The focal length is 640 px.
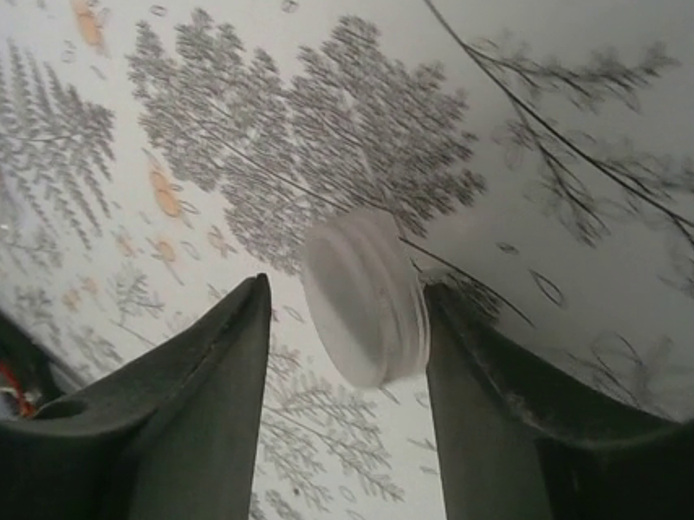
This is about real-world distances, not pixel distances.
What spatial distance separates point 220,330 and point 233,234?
0.09m

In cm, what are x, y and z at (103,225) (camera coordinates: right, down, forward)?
(-9.9, -1.4, 25.9)

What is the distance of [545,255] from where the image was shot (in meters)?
0.12

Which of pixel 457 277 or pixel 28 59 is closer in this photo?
pixel 457 277

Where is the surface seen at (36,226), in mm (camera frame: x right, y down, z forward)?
(-153, -17, 314)

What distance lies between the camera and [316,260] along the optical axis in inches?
5.93

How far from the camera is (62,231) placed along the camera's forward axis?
0.29 m

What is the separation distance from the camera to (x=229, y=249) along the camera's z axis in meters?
0.20

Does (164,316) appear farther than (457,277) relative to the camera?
Yes

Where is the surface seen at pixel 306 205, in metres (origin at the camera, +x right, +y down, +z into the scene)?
(-0.011, -0.014, 0.166)

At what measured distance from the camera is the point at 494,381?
88 millimetres

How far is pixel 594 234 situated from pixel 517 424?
0.191 ft

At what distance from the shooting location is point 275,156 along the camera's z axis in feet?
0.54

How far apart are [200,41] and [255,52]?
0.02m

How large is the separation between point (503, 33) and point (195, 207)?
0.12 metres

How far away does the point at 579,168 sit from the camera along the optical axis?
0.364 ft

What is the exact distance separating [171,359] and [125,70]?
12.8 cm

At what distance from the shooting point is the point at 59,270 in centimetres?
32.3

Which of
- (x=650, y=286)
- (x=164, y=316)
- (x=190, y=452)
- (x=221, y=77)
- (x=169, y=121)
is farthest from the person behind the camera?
(x=164, y=316)

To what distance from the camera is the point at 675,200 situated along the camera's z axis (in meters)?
0.10

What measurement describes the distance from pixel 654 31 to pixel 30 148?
25.7 cm

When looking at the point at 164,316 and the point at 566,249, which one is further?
the point at 164,316

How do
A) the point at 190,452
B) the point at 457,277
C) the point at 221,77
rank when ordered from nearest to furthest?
the point at 190,452
the point at 457,277
the point at 221,77
